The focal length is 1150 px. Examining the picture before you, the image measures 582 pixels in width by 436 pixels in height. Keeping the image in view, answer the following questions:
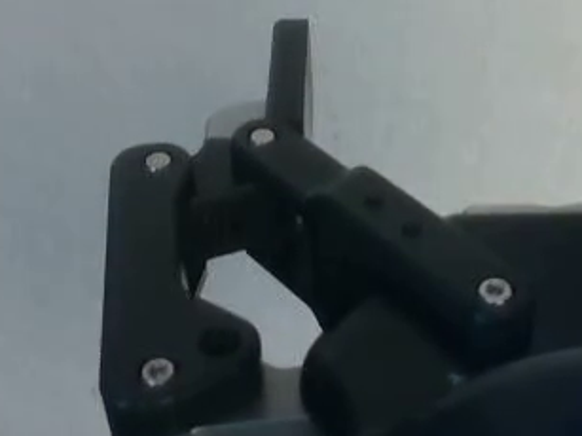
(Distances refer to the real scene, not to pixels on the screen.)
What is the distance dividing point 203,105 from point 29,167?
8.4 cm

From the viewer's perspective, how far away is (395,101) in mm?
457

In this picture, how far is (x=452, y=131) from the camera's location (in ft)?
1.524

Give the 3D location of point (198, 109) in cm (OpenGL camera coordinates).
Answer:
(-3.7, 4.4, -46.9)

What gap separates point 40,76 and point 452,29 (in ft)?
0.536

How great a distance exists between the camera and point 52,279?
541 millimetres

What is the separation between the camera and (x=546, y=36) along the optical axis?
431mm

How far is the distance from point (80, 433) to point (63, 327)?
0.081 meters

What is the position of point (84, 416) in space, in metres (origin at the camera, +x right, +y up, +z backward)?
(-0.106, -0.102, -0.606)

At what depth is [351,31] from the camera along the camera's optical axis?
17.24 inches

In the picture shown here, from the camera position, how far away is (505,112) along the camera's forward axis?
45.6 centimetres

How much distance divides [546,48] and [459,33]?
0.113ft

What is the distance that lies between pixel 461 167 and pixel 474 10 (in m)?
0.075

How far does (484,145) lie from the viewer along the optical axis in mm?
467

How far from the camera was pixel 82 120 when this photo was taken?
0.477 meters

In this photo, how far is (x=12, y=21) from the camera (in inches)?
17.67

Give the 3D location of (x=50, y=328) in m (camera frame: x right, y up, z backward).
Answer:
(-0.115, -0.053, -0.563)

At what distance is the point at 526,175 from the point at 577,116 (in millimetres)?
36
